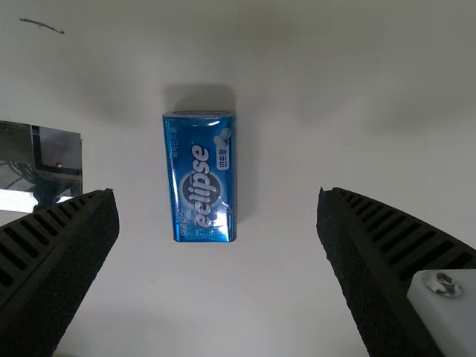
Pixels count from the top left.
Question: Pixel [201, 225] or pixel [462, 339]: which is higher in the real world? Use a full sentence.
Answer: The one that's higher is pixel [462, 339].

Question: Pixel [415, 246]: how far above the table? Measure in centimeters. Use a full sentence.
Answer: Relative to the table, the height of pixel [415, 246] is 11.1cm.

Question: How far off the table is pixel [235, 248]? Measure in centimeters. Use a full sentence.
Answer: Pixel [235, 248] is 0.0cm above the table.

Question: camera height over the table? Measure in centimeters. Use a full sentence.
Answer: The camera is 17.7cm above the table.

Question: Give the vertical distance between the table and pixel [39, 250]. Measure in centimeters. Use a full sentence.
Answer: Measured up from the table, pixel [39, 250] is at 11.1cm.

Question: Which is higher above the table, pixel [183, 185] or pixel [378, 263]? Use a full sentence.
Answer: The one that's higher is pixel [378, 263].

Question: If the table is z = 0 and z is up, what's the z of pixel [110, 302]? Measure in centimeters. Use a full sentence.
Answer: Pixel [110, 302] is 0.0cm above the table.

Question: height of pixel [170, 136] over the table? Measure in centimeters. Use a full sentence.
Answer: Relative to the table, the height of pixel [170, 136] is 2.5cm.

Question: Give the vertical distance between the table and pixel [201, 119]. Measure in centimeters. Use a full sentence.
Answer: Pixel [201, 119] is 2.6cm above the table.

